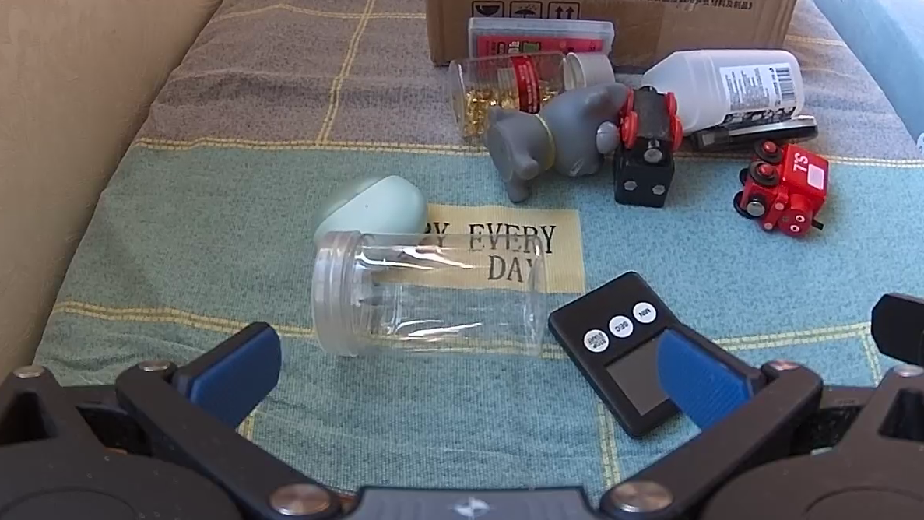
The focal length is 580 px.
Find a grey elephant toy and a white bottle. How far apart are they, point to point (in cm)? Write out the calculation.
Grey elephant toy: pixel (570, 137), depth ≈ 28.6 cm
White bottle: pixel (734, 84), depth ≈ 28.8 cm
Difference across the image ≈ 9.8 cm
Depth difference = 28.8 − 28.6 = 0.2 cm
Total distance = √(difference across the image² + depth difference²) = √(9.8² + 0.2²) = 9.8 cm
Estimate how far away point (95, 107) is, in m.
0.316
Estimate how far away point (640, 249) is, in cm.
28.4
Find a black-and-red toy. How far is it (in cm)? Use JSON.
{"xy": [781, 193], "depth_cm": 27.5}
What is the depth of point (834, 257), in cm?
27.6
